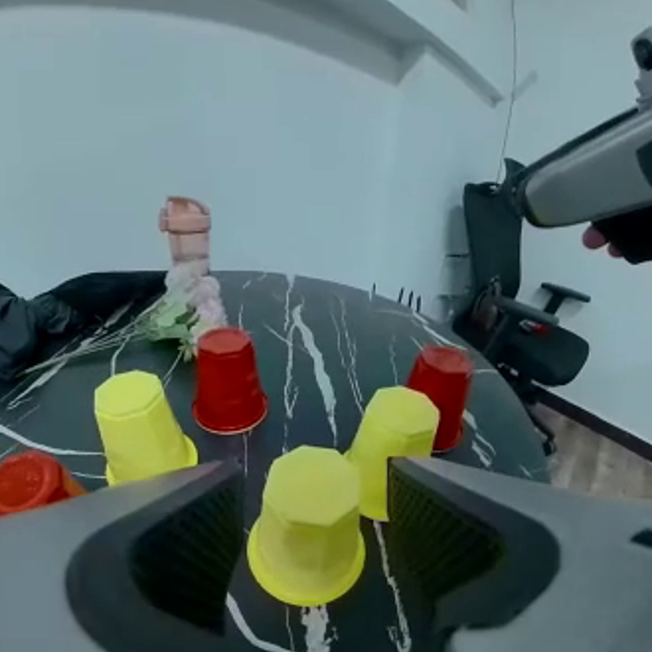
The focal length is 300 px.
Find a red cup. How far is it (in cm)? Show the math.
Position in the image: (230, 404)
Endpoints: (198, 381), (259, 381)
Span in the image = 259 − 198 = 61 px
True span ≈ 5.3 cm
Distance = focal length × true span / span in the image = 300 × 5.3 / 61 = 26.1 cm
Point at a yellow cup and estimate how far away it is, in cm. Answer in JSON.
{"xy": [303, 548], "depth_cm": 12.1}
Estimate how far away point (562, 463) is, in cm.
96.5
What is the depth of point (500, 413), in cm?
29.1
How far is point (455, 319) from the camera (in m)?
1.221
